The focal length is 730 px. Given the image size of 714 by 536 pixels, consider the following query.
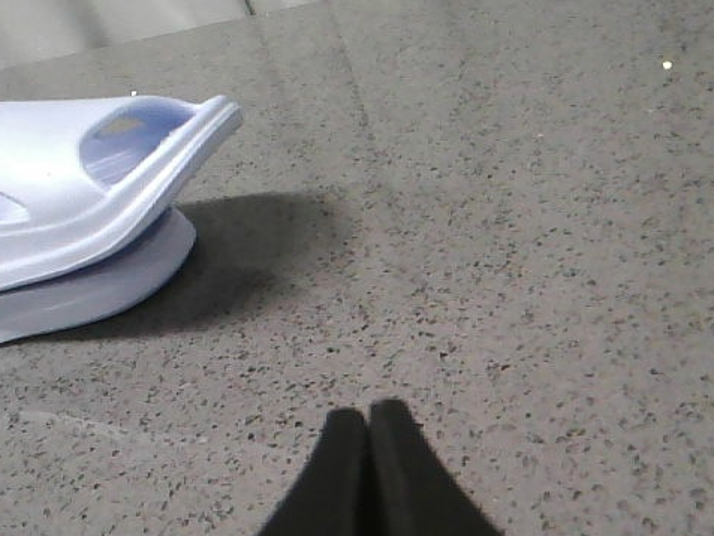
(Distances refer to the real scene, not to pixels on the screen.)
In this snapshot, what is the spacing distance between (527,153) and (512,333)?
115mm

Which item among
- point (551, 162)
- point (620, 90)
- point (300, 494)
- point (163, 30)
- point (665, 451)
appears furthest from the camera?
point (163, 30)

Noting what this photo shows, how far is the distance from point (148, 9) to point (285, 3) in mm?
139

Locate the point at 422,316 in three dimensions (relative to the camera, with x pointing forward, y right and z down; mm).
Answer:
(272, 25, 18)

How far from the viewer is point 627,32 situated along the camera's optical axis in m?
0.396

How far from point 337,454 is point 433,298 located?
0.186 meters

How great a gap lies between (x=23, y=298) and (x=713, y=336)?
276 mm

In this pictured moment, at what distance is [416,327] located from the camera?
0.881ft

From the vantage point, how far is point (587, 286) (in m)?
0.257

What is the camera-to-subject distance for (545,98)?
369 millimetres

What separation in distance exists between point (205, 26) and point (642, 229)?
1.635ft

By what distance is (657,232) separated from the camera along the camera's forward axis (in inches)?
10.49

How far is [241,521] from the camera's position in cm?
22.8

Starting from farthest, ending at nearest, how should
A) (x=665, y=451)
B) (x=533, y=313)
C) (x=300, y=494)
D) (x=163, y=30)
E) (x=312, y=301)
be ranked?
(x=163, y=30)
(x=312, y=301)
(x=533, y=313)
(x=665, y=451)
(x=300, y=494)

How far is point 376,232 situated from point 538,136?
0.299 ft

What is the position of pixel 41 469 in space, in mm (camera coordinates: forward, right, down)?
(275, -116, 74)

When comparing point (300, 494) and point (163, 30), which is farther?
point (163, 30)

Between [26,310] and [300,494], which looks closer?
[300,494]

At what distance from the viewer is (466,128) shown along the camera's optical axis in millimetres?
372

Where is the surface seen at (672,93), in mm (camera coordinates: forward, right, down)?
(335, 145, -80)

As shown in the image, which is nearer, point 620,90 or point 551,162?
point 551,162

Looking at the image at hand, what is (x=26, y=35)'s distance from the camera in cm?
72.6

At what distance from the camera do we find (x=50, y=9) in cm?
70.2
